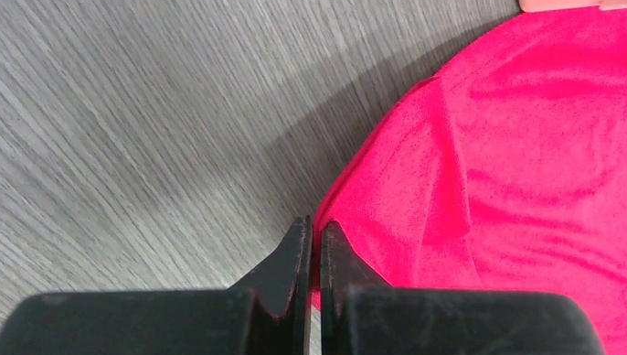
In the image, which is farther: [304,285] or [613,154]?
[613,154]

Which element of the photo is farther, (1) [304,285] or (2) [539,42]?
(2) [539,42]

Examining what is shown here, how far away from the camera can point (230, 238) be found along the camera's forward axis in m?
0.181

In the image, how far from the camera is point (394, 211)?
19.1cm

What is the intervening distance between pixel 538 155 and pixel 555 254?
0.075 metres

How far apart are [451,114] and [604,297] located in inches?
9.07

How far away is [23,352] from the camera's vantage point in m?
0.031

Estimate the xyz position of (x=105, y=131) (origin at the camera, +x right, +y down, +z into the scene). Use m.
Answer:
(-0.079, -0.017, 0.150)

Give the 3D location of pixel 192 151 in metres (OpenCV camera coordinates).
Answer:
(-0.050, -0.011, 0.166)

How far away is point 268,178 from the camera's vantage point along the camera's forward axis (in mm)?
182

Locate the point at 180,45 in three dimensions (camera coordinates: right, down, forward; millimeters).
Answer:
(-52, -52, 155)

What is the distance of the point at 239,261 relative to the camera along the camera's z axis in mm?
185

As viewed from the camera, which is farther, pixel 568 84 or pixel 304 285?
pixel 568 84

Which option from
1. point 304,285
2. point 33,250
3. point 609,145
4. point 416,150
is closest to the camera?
point 304,285

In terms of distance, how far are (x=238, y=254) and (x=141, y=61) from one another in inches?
3.61

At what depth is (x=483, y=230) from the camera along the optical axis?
23.3cm

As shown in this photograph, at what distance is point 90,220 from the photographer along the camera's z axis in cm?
15.5

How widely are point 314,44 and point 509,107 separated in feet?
0.405

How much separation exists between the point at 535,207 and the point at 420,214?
102mm

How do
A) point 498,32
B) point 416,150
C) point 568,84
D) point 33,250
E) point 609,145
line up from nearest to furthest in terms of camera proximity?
point 33,250 < point 416,150 < point 498,32 < point 568,84 < point 609,145

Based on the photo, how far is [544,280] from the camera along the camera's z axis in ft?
0.871

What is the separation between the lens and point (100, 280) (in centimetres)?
16.1

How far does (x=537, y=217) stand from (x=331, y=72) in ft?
0.560
